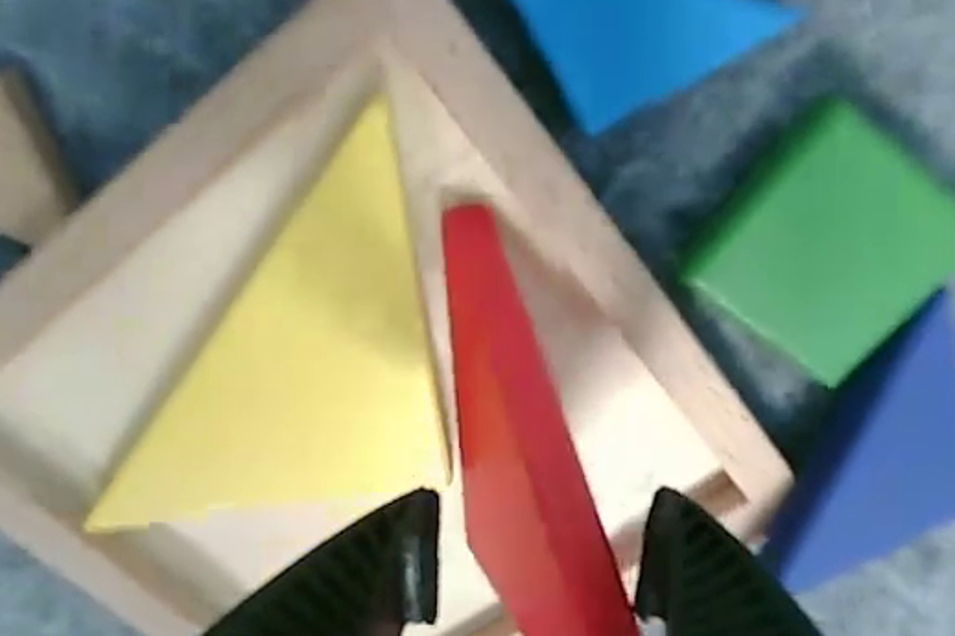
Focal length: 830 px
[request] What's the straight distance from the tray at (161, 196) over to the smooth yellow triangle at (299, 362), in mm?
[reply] 35 mm
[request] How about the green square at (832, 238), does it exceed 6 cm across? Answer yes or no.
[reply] no
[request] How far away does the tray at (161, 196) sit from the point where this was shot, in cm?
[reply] 12.3 cm
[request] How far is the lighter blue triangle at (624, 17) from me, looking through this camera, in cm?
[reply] 11.6 cm
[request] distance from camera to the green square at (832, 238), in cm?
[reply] 12.9 cm
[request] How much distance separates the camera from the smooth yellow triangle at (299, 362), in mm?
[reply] 142 mm
